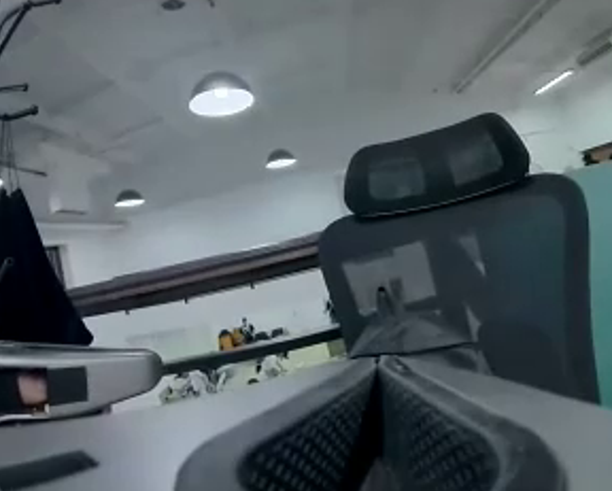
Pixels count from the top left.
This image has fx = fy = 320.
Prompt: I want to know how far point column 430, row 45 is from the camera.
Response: 3.612 meters.

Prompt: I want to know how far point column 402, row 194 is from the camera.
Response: 0.594 meters.

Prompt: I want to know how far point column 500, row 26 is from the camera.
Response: 3.178 meters.

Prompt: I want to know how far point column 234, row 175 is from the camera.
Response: 5.720 meters.

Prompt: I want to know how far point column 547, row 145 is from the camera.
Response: 4.881 meters.

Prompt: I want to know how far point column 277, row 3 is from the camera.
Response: 2.708 meters.

